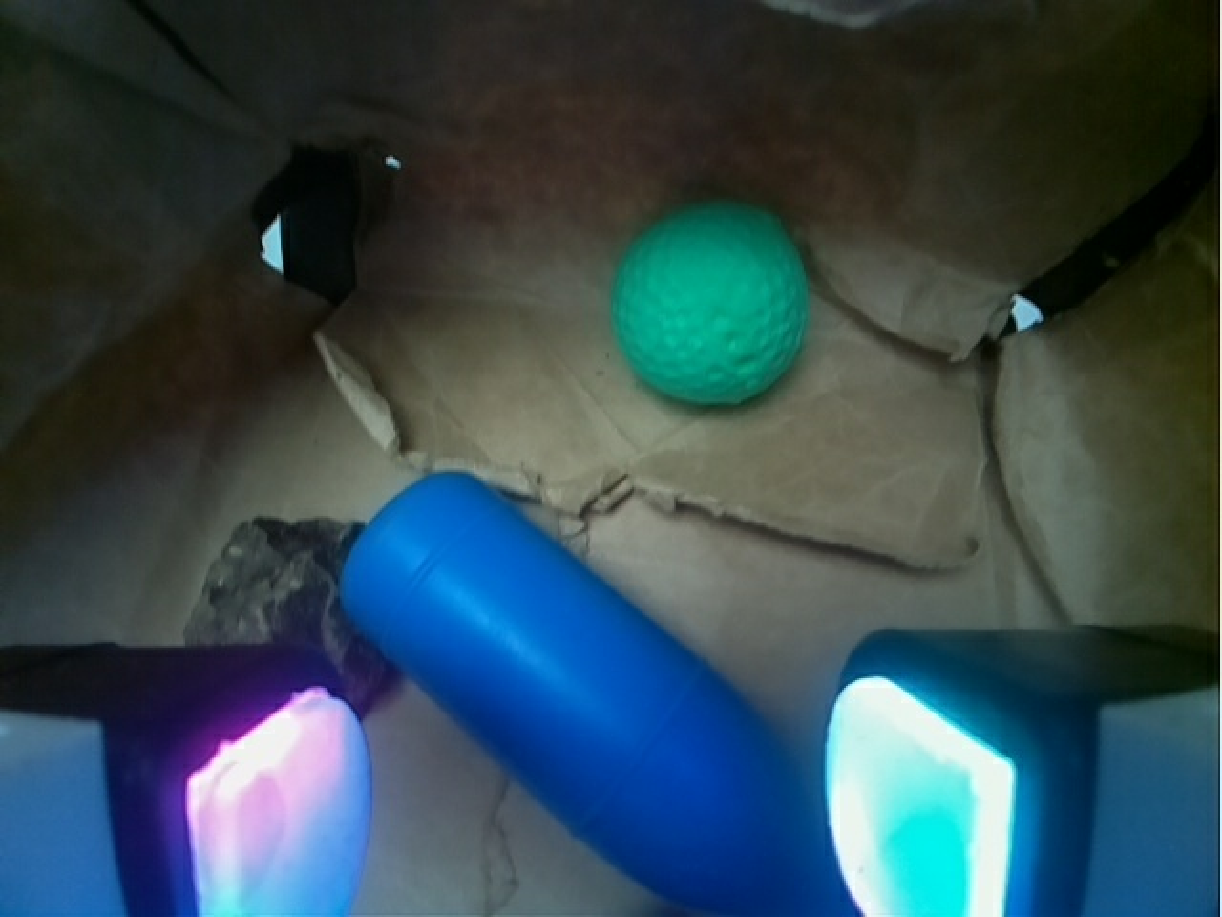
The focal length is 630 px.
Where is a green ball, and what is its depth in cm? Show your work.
Location: (709, 302)
Endpoints: (709, 203), (709, 405)
Size in the image = 405 - 203 = 202 px
Actual size ≈ 3.9 cm
Distance = focal length * actual size / size in the image = 630 * 3.9 / 202 = 12.2 cm
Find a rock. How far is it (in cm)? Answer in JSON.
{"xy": [277, 581], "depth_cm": 10.5}
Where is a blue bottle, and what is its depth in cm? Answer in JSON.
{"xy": [573, 707], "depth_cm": 9.1}
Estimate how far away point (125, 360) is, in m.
0.110
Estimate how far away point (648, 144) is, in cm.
12.9
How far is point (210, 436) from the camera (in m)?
0.137
